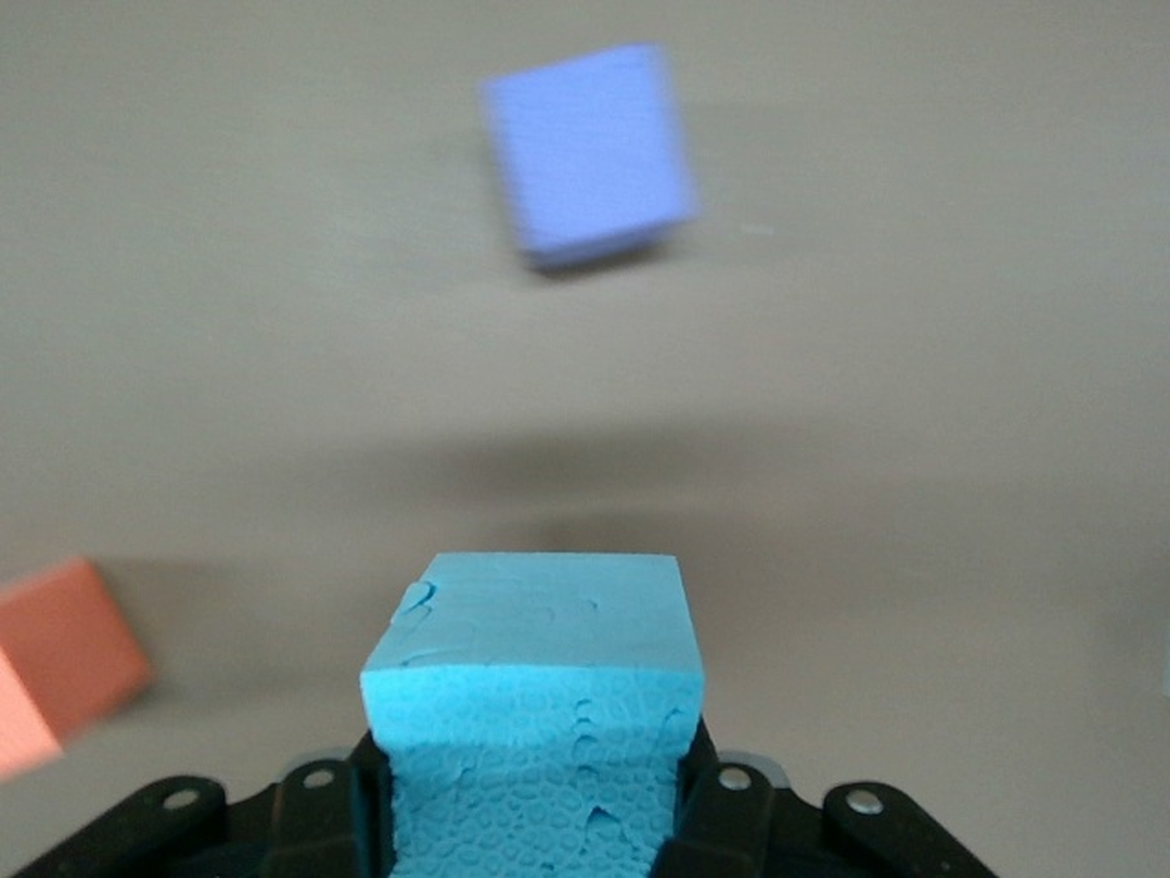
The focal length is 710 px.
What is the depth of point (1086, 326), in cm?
32.2
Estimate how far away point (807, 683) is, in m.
0.341
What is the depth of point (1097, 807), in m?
0.364
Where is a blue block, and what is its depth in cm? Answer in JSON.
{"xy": [587, 136], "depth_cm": 23.7}
